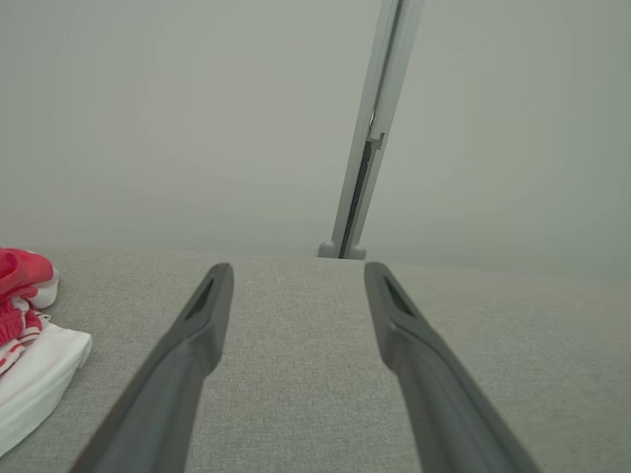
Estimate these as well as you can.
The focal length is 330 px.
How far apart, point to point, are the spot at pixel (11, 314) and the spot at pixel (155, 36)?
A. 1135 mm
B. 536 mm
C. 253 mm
B
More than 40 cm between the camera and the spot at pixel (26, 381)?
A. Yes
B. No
B
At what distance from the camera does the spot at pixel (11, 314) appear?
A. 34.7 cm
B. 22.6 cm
B
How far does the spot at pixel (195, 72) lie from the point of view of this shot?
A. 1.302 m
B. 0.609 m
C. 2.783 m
B
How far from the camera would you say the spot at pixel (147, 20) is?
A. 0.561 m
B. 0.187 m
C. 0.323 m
A
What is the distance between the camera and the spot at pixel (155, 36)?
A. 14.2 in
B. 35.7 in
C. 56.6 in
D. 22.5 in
D
